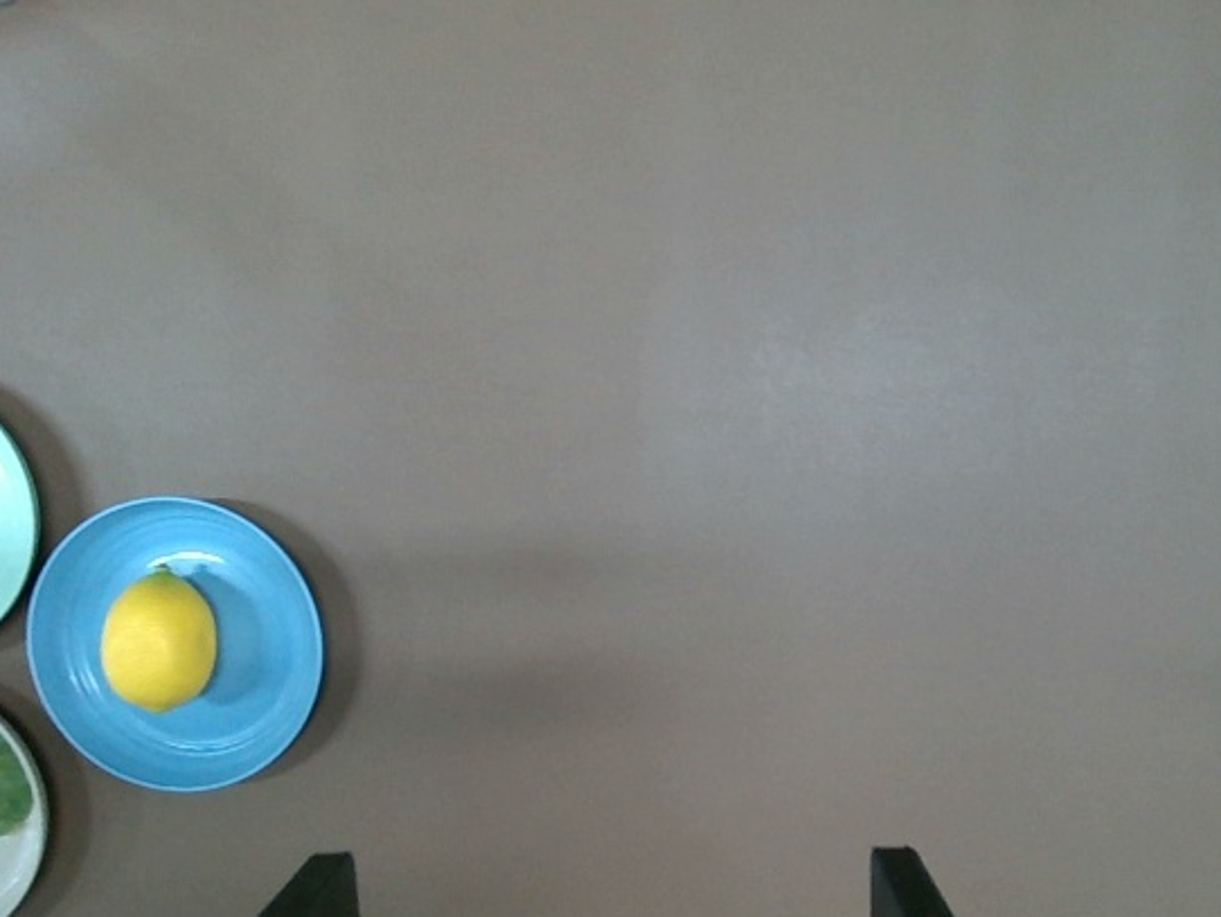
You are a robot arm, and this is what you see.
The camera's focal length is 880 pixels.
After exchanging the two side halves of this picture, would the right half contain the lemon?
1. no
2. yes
2
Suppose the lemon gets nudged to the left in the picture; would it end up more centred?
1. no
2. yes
1
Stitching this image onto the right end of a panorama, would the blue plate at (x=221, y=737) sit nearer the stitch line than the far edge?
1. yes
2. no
1
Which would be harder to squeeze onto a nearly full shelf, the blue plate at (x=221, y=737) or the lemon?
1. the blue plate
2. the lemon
1
